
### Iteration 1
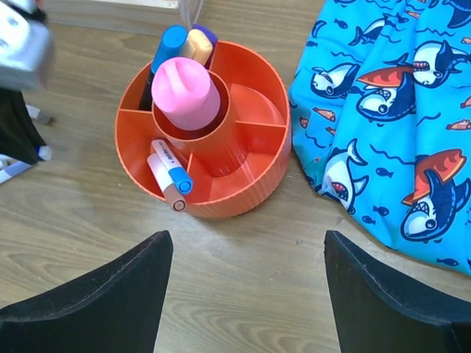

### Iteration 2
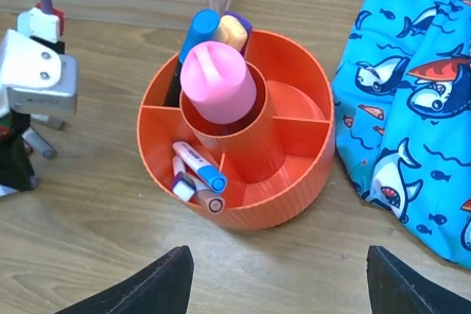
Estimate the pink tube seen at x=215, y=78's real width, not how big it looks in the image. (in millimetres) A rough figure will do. Something like 41mm.
